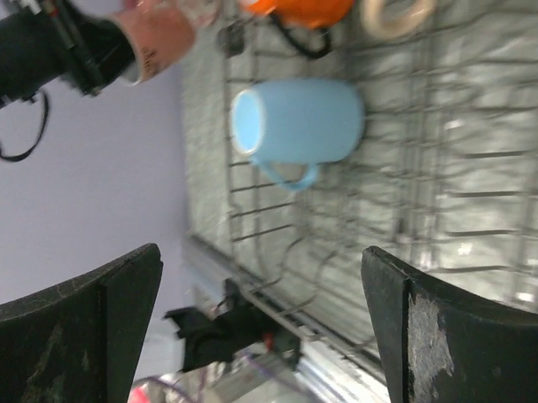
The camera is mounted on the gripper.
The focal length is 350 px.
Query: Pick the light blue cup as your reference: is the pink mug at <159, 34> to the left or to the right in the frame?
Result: Left
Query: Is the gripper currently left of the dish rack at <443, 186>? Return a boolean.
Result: True
